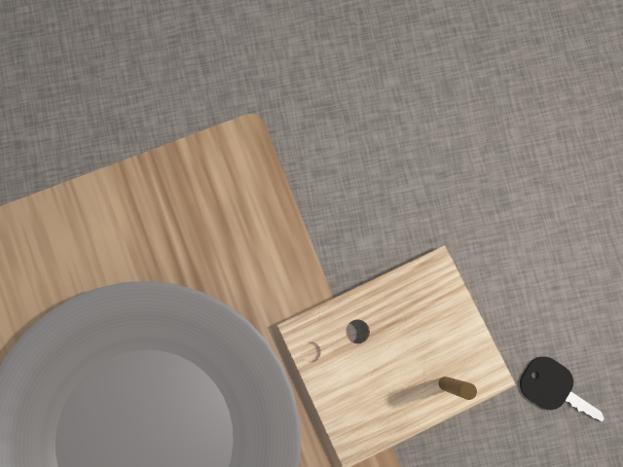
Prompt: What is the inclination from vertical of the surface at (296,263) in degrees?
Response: 90 degrees

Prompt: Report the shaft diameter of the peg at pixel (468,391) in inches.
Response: 0.3 inches

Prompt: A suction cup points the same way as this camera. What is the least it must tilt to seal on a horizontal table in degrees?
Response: 9 degrees

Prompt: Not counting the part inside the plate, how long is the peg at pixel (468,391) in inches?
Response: 2.2 inches

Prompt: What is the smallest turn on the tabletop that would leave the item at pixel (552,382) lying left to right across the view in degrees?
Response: 34 degrees

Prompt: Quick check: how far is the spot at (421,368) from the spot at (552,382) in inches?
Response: 3.0 inches

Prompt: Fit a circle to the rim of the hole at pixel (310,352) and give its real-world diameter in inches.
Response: 0.4 inches

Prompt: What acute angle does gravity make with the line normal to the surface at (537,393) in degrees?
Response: 0 degrees

